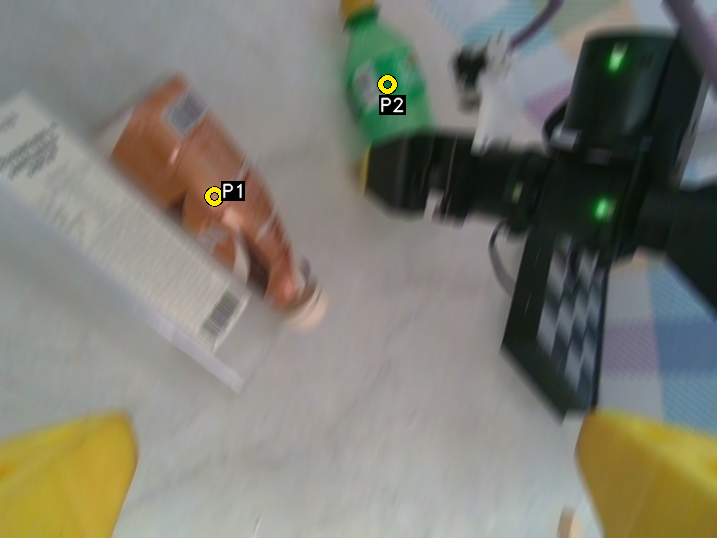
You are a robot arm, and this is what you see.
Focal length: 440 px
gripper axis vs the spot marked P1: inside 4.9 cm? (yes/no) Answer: no
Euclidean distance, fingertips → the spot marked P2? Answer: It measures 31.7 cm.
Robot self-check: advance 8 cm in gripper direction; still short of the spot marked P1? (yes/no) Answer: yes
